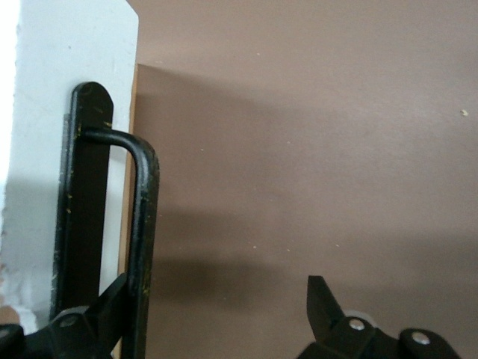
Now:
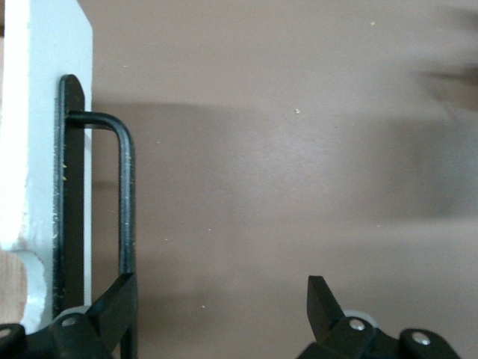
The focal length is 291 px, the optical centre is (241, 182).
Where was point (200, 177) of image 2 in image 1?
[332, 186]
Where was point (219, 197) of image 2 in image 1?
[352, 211]
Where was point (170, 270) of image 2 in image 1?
[289, 284]
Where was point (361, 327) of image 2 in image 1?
on the gripper
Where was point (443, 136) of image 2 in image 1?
out of view
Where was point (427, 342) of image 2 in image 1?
on the gripper
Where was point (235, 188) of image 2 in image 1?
[372, 203]
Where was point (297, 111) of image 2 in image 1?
[465, 112]
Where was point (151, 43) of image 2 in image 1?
[288, 27]
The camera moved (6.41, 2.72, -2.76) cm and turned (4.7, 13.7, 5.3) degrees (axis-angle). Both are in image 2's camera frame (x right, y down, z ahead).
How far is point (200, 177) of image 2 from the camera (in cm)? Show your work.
In image 1: (332, 186)
Lens distortion: small
Corrected for the turn = (332, 186) rotated by (-4.7, -13.7, -5.3) degrees = (261, 204)
Shift in x = 261 − 200 = 61 px
Pixels from centre = 261 − 241 = 20 px
Depth = (focal length × move right − pixels from centre × move ahead) ÷ shift = (291 × 6.41 − 20 × (-2.76)) ÷ 61 = (1865.31 − (-55.2)) ÷ 61 = 1920.51 ÷ 61 = 31.5 cm
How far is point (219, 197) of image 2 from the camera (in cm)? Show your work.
In image 1: (352, 211)
Lens distortion: small
Corrected for the turn = (352, 211) rotated by (-4.7, -13.7, -5.3) degrees = (282, 226)
Shift in x = 282 − 219 = 63 px
Pixels from centre = 282 − 241 = 41 px
Depth = (focal length × move right − pixels from centre × move ahead) ÷ shift = (291 × 6.41 − 41 × (-2.76)) ÷ 63 = (1865.31 − (-113.16)) ÷ 63 = 1978.47 ÷ 63 = 31.4 cm
